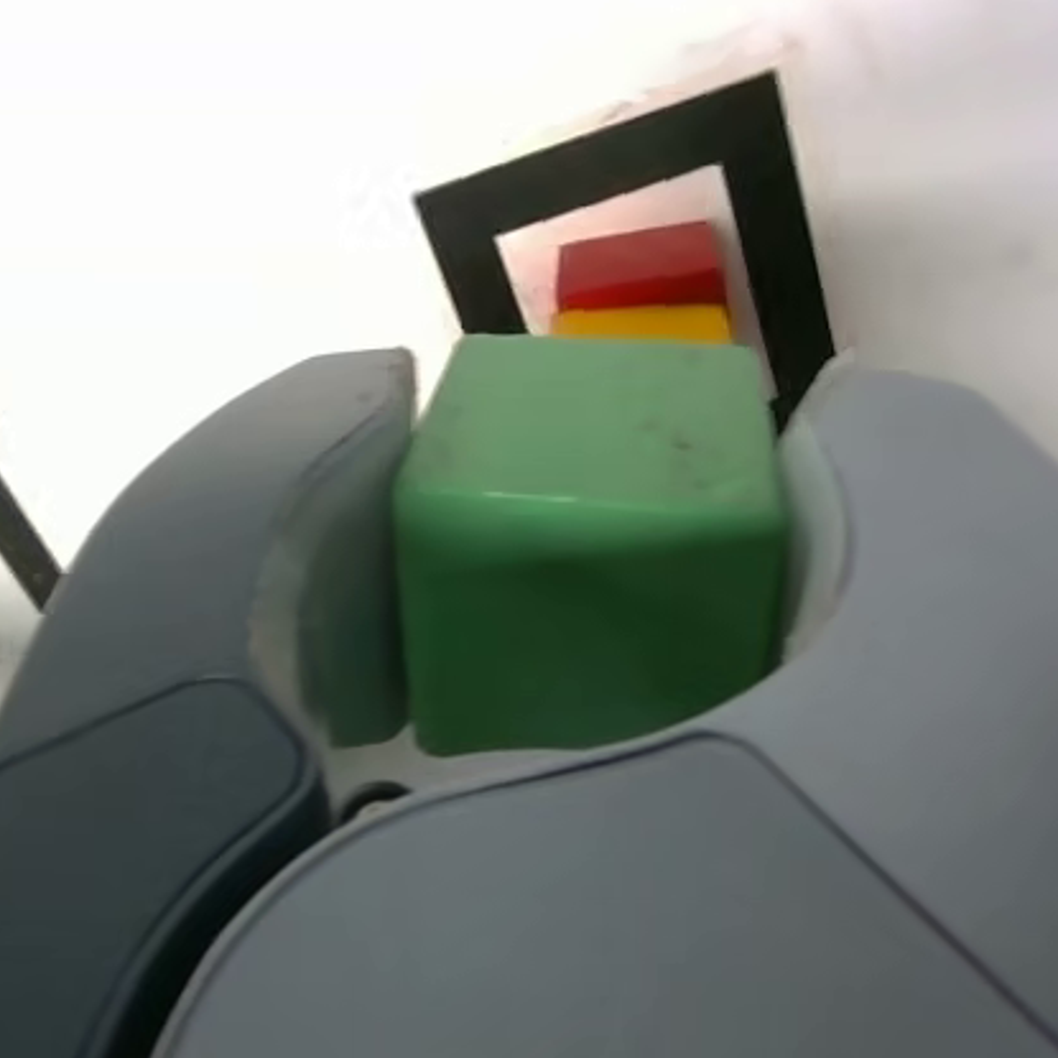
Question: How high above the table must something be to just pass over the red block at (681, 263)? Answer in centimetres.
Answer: 3.8

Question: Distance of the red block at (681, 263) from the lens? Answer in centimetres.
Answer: 24.0

